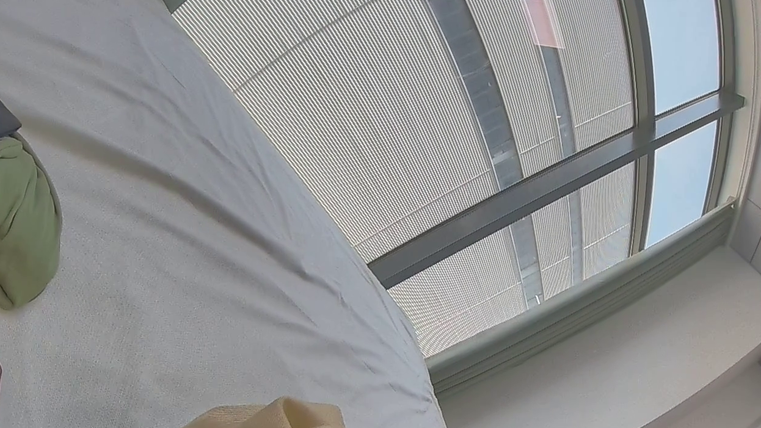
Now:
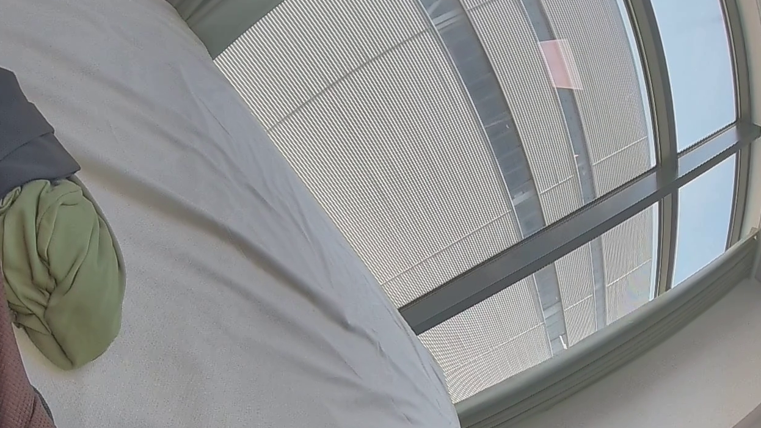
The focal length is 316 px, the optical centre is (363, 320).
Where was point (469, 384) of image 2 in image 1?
[445, 340]
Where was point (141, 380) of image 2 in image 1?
[78, 318]
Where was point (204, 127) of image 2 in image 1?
[155, 81]
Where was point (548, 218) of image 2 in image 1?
[525, 175]
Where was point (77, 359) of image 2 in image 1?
[17, 298]
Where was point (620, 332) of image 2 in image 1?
[591, 290]
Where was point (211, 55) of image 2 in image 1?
[168, 8]
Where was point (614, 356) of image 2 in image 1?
[584, 314]
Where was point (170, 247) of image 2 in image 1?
[111, 196]
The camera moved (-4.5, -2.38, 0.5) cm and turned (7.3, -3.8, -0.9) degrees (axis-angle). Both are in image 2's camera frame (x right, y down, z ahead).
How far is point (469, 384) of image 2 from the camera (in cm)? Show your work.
Same point in image 1: (445, 340)
Lens distortion: small
Corrected for the turn = (445, 340) rotated by (-7.3, 3.8, 0.9) degrees = (469, 383)
Shift in y = 383 - 384 = -1 px, too small to triangulate
Depth ≈ 187.1 cm
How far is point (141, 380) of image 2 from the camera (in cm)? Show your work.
Same point in image 1: (78, 318)
Lens distortion: too large to triangulate
Depth ≈ 20.9 cm
